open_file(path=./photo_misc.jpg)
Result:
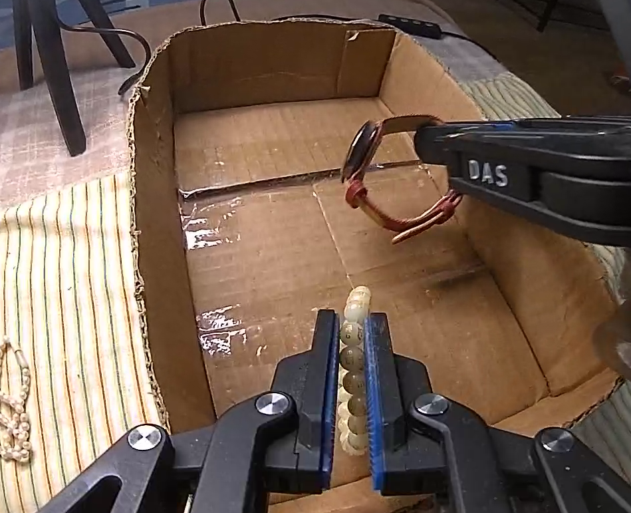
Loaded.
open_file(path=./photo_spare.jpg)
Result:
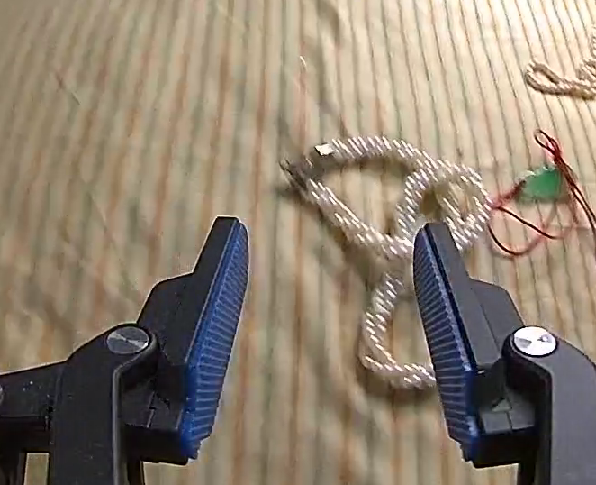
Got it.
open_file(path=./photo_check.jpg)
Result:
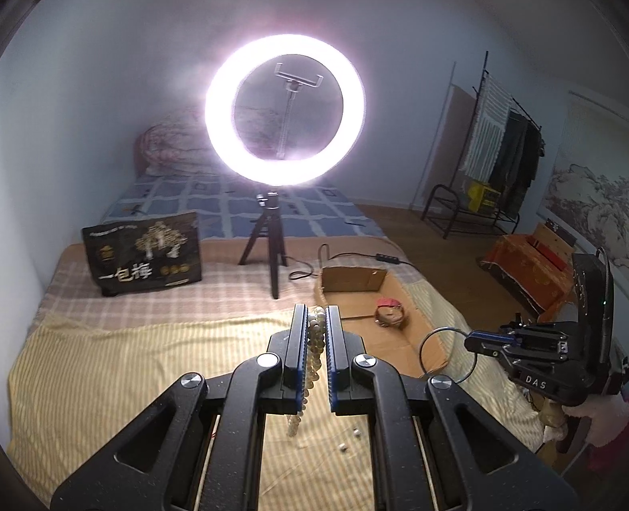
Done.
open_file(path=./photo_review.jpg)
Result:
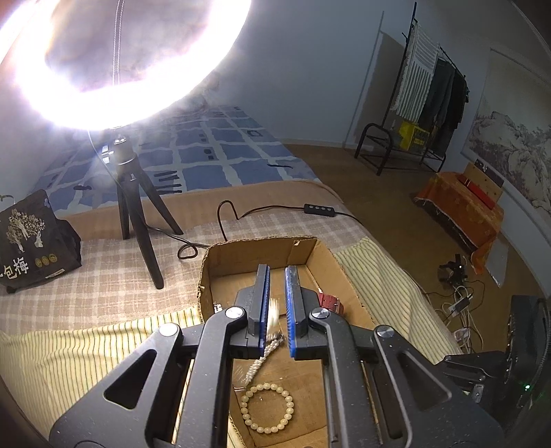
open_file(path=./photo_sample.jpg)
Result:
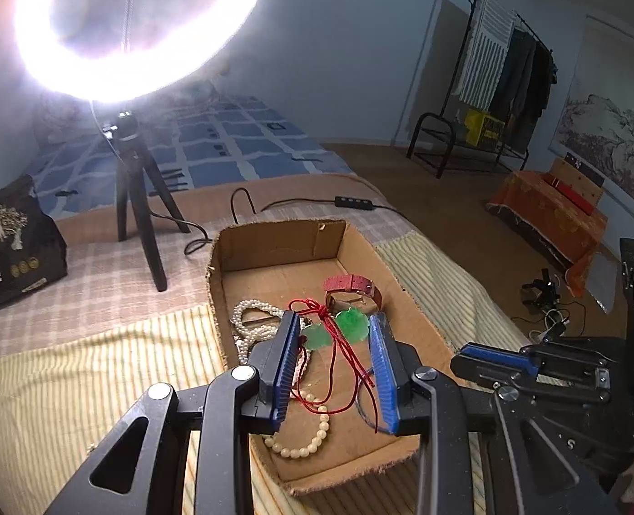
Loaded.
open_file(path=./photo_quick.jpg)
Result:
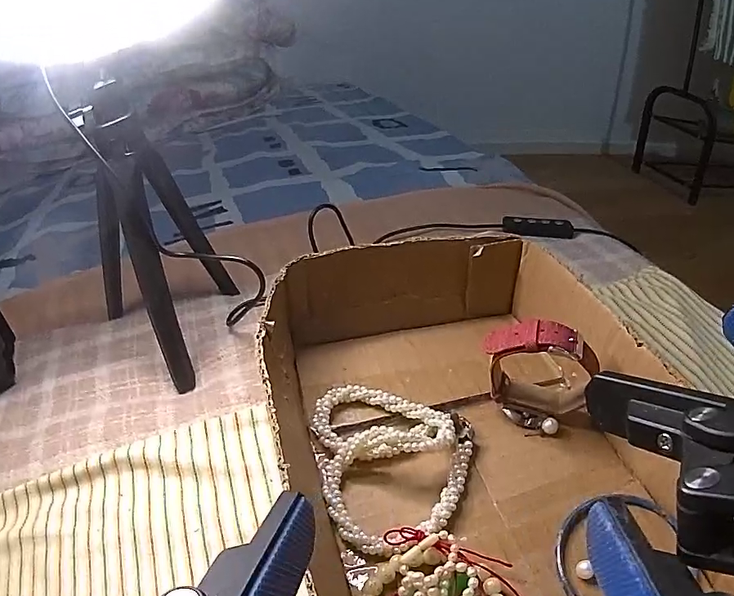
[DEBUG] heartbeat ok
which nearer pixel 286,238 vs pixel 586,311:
pixel 586,311
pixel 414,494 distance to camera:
22.6 centimeters
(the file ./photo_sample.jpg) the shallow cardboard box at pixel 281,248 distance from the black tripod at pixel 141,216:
17.3 centimeters
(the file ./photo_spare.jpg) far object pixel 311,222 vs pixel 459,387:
pixel 311,222
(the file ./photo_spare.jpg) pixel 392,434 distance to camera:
19.5 centimeters
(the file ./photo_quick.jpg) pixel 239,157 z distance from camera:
79.3 centimeters
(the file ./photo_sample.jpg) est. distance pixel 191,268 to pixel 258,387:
28.8 centimeters
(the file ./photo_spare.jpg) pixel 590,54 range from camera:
28.4 centimeters
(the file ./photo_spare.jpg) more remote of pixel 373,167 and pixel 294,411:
pixel 373,167
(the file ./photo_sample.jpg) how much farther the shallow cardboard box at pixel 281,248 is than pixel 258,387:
26.1 centimeters
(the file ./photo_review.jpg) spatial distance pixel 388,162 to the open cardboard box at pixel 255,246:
213.2 centimeters
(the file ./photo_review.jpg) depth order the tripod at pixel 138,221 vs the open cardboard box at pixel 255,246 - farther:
the open cardboard box
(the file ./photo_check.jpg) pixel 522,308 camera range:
118.5 centimeters
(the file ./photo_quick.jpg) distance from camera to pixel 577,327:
27.5 centimeters
